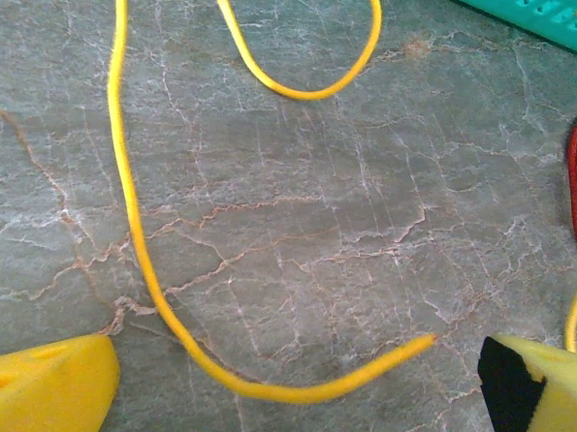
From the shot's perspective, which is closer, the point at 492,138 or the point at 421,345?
the point at 421,345

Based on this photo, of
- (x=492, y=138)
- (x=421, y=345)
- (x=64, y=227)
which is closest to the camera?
(x=64, y=227)

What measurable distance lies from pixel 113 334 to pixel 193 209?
4.0 centimetres

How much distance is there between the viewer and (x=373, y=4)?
16.2 cm

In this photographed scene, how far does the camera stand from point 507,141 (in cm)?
16.8

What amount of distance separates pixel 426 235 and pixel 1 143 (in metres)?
0.14

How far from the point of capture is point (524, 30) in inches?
7.62

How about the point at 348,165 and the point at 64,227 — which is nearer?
the point at 64,227

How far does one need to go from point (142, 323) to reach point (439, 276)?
10.0 cm

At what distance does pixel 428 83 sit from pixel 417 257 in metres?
0.08

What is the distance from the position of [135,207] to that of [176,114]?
3.3 centimetres

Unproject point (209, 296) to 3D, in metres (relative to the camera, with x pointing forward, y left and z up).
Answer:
(0.108, 0.022, -0.023)

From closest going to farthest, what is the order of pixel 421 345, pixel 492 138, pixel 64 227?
1. pixel 64 227
2. pixel 421 345
3. pixel 492 138

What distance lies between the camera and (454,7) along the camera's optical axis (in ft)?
0.59

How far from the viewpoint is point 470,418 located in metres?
0.13

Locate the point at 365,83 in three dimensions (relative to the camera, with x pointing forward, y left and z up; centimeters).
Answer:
(14.8, -3.0, 5.1)

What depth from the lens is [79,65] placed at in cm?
11.2

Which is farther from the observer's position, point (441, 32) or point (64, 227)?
point (441, 32)

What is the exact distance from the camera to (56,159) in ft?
0.34

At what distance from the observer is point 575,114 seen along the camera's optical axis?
190mm

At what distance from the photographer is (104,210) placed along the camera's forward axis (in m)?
0.10

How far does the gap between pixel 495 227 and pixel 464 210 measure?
0.61 inches

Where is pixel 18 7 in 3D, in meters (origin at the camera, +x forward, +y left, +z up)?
(0.111, 0.079, 0.062)
